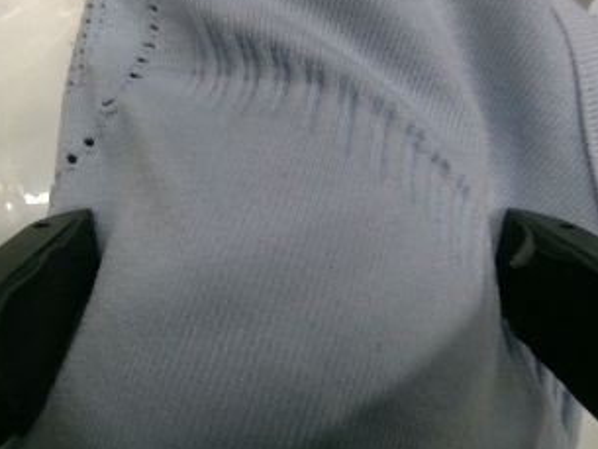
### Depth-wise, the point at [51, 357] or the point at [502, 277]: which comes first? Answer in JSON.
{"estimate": "point at [51, 357]"}

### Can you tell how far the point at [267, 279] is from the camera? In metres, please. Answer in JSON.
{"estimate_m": 0.076}

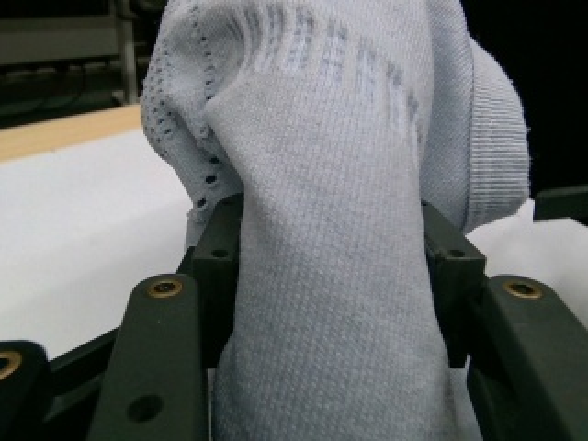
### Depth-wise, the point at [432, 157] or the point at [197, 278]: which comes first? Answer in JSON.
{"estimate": "point at [197, 278]"}

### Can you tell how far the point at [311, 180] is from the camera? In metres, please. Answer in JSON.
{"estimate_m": 0.077}

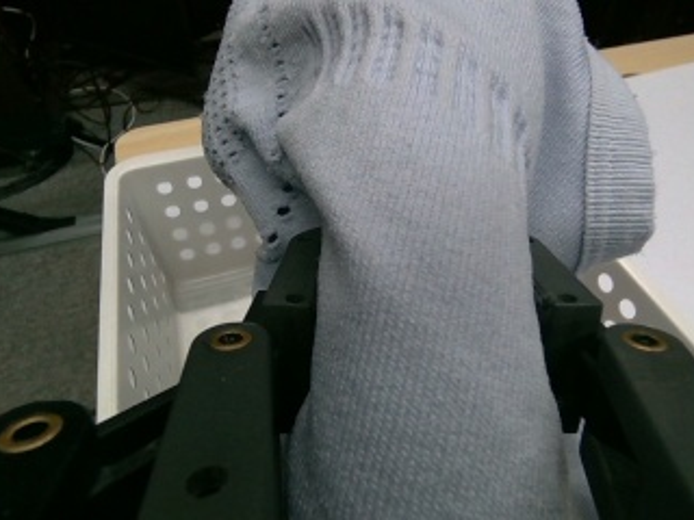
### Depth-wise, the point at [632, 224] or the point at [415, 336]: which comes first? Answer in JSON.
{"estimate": "point at [415, 336]"}

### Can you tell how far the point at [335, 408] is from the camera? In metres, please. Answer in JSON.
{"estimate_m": 0.070}

